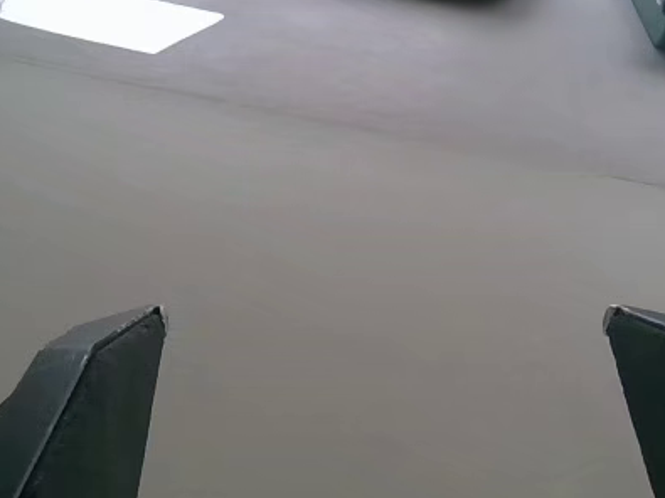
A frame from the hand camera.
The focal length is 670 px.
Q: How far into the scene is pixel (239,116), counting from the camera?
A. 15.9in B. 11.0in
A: B. 11.0in
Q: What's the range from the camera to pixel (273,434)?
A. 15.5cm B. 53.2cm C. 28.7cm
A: A. 15.5cm
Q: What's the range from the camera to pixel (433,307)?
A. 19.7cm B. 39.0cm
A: A. 19.7cm
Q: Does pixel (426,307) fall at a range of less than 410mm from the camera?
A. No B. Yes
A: B. Yes
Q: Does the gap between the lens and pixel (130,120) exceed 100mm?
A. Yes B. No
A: A. Yes
